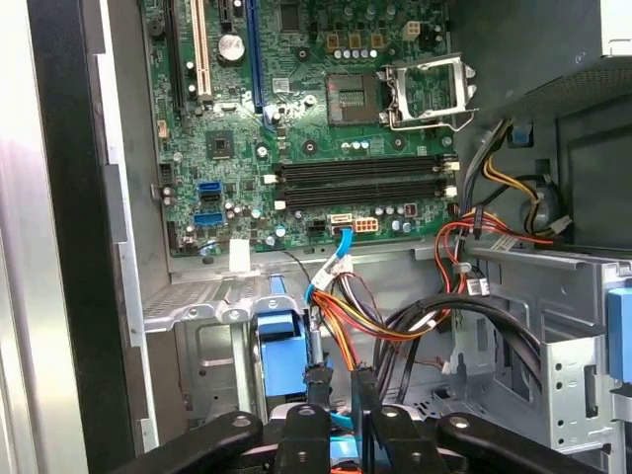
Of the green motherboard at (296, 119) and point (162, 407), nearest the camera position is point (162, 407).
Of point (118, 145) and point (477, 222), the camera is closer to point (118, 145).
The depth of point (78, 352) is 15.9 centimetres.
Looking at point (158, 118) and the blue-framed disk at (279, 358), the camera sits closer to the blue-framed disk at (279, 358).
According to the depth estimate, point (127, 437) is 16.4 centimetres from the camera.
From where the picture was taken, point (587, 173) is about 34.3 centimetres away.
